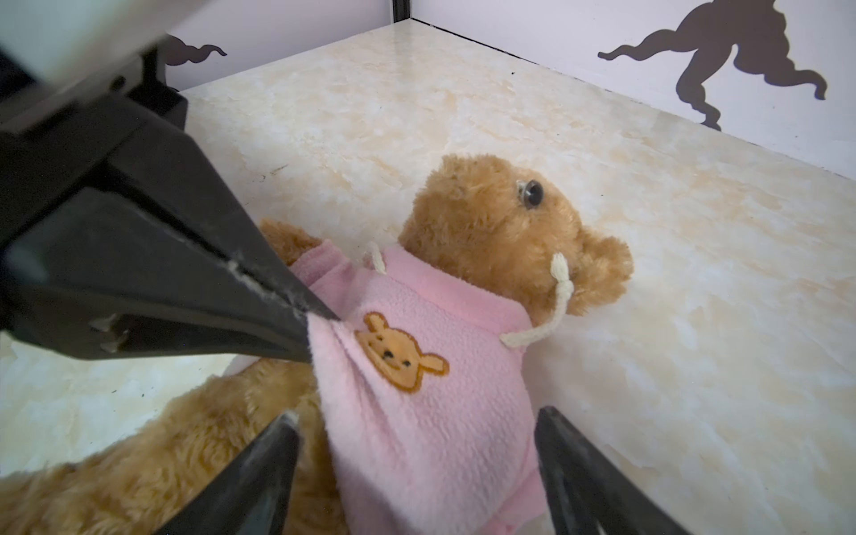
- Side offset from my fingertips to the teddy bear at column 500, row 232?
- Right by 1.8 inches
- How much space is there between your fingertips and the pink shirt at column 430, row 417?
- 0.3 inches
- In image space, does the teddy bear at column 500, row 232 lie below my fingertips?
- No
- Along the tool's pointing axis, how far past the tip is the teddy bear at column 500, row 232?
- 3.3 inches
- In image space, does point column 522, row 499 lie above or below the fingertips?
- Below
